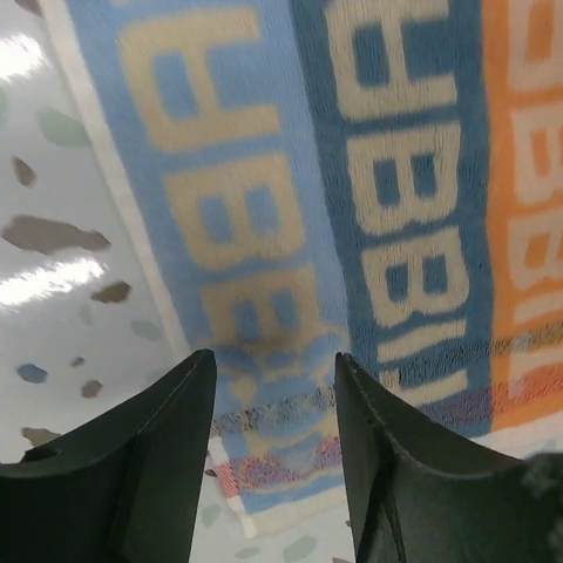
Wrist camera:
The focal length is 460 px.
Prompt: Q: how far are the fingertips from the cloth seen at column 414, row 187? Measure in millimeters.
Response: 80 mm

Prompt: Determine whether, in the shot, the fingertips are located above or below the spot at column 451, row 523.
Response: above

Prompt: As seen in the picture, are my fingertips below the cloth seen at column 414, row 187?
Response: yes

